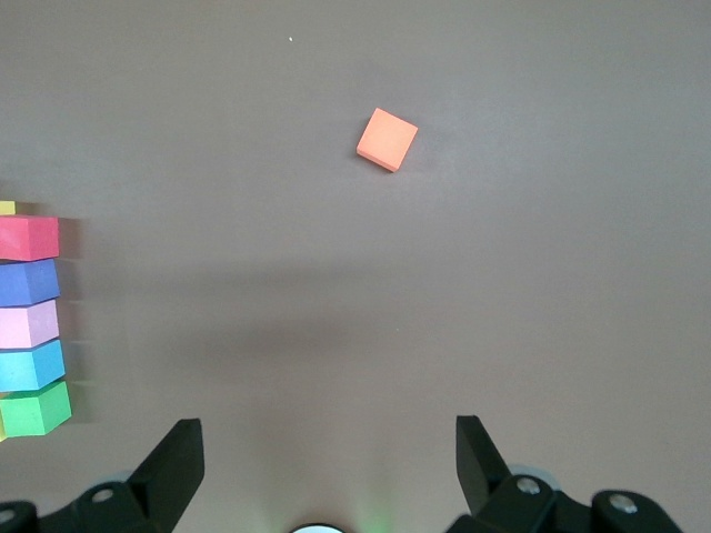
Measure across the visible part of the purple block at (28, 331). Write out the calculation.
Real size ≈ 6.1 cm
Edge pixels: (25, 307), (31, 348)
Size in the image = √((31 - 25)² + (348 - 307)²) = 41 px
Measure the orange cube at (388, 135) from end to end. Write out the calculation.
Real size ≈ 6.4 cm
Edge pixels: (374, 163), (397, 118)
Size in the image = √((397 - 374)² + (163 - 118)²) = 51 px
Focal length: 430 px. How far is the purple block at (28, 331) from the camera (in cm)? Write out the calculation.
Distance = focal length · real size / size in the image = 430 · 6.1 / 41 = 64.0 cm
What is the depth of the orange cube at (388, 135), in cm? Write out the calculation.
Distance = focal length · real size / size in the image = 430 · 6.4 / 51 = 54.0 cm
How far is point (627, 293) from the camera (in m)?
0.65
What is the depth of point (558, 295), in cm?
65.5
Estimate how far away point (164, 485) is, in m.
0.12
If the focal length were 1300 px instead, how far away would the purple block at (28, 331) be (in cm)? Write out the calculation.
Distance = focal length · real size / size in the image = 1300 · 6.1 / 41 = 193.4 cm
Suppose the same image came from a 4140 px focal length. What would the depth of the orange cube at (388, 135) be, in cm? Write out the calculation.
Distance = focal length · real size / size in the image = 4140 · 6.4 / 51 = 519.5 cm
